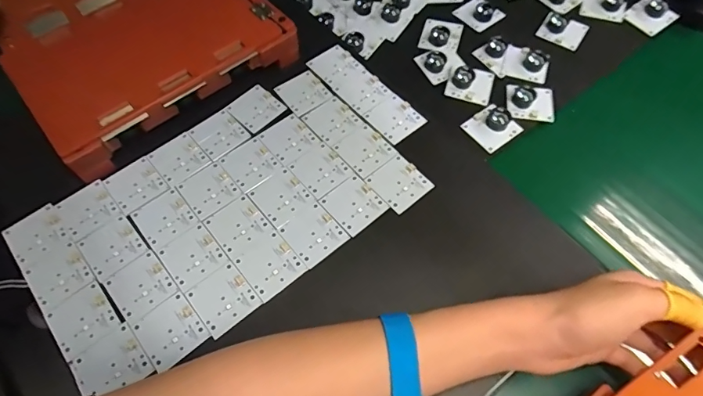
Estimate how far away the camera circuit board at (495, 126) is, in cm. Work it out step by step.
Endpoints: (474, 140), (508, 114)
Real size ~ 4.5 cm
Size in the image = sqrt((508 - 474)**2 + (140 - 114)**2) = 43 px
Focal length ~ 440 px
Distance from the camera = focal length * real size / size in the image = 440 * 4.5 / 43 = 46.0 cm
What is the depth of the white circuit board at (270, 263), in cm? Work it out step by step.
Endpoints: (247, 241), (284, 288)
Real size ~ 4.8 cm
Size in the image = sqrt((284 - 247)**2 + (288 - 241)**2) = 60 px
Distance from the camera = focal length * real size / size in the image = 440 * 4.8 / 60 = 35.2 cm
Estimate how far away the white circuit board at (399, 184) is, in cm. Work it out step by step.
Endpoints: (382, 166), (417, 201)
Real size ~ 4.4 cm
Size in the image = sqrt((417 - 382)**2 + (201 - 166)**2) = 49 px
Distance from the camera = focal length * real size / size in the image = 440 * 4.4 / 49 = 39.5 cm
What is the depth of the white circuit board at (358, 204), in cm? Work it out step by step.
Endpoints: (338, 185), (371, 223)
Real size ~ 4.4 cm
Size in the image = sqrt((371 - 338)**2 + (223 - 185)**2) = 50 px
Distance from the camera = focal length * real size / size in the image = 440 * 4.4 / 50 = 38.7 cm
